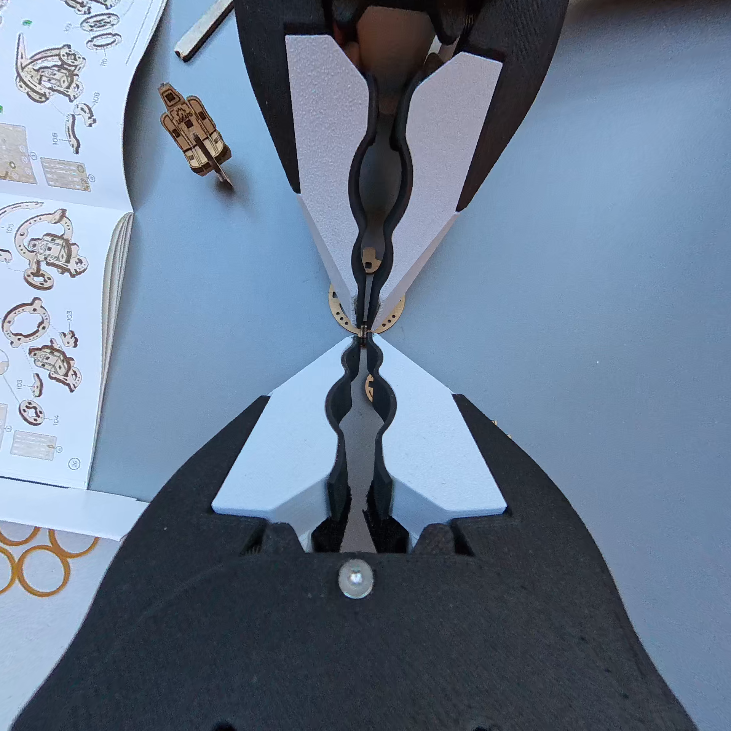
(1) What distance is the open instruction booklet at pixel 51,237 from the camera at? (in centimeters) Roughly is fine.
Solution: Depth: 16 centimeters.
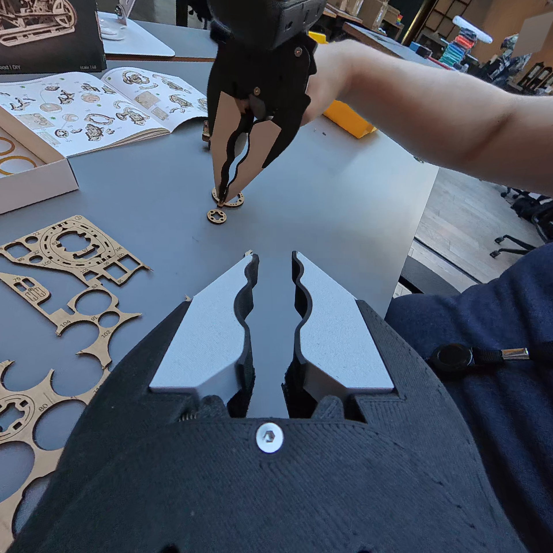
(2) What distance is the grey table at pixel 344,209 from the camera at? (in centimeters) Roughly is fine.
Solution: Depth: 37 centimeters.
